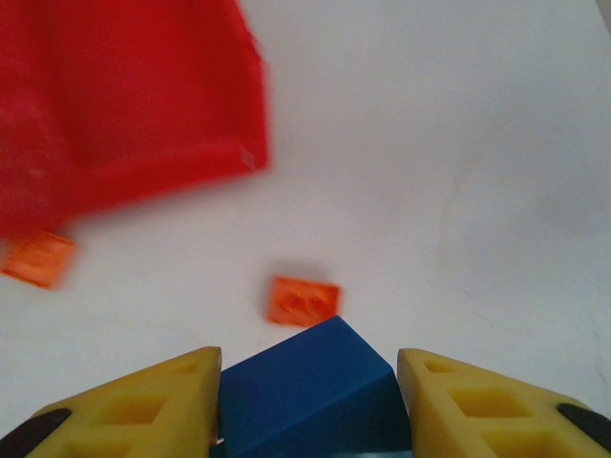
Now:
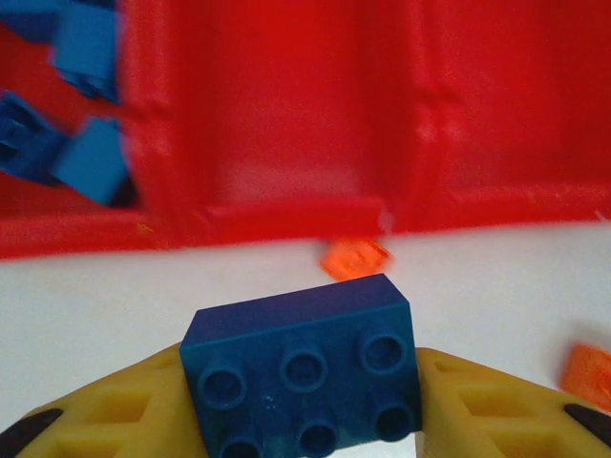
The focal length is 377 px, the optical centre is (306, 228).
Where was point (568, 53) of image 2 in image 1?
[205, 41]
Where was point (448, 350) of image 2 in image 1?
[160, 315]
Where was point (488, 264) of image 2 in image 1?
[183, 230]
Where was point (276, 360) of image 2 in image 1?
moved
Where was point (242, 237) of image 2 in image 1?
out of view
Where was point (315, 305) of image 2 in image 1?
on the gripper
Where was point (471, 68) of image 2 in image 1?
[131, 62]
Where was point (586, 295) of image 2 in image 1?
[275, 236]
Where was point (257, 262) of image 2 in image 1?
out of view
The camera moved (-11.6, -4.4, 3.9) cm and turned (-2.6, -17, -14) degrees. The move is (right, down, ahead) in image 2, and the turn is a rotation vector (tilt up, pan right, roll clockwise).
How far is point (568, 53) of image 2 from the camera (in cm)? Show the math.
Match in image 1: (205, 41)
Lens distortion: small
Corrected for the turn = (205, 41) rotated by (2.6, 17, 14) degrees = (367, 17)
Parallax in x = 367 - 568 = -201 px
Pixels from centre = 367 - 306 = 61 px
Depth = (focal length × move right - pixels from centre × move ahead) / parallax = (377 × (-11.6) - 61 × 3.9) / (-201) = (-4373.2 - 237.9) / (-201) = -4611.1 / (-201) = 22.9 cm
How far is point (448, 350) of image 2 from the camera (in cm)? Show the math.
Match in image 1: (160, 315)
Lens distortion: small
Corrected for the turn = (160, 315) rotated by (2.6, 17, 14) degrees = (265, 270)
Parallax in x = 265 - 448 = -183 px
Pixels from centre = 265 - 306 = -41 px
Depth = (focal length × move right - pixels from centre × move ahead) / parallax = (377 × (-11.6) - (-41) × 3.9) / (-183) = (-4373.2 - (-159.9)) / (-183) = -4213.3 / (-183) = 23.0 cm
